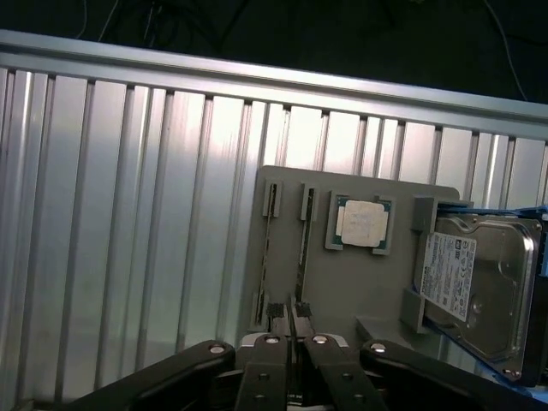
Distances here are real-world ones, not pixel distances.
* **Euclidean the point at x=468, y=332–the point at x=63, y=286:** 368mm
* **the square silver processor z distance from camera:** 326mm
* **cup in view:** NO
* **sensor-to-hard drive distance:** 242mm
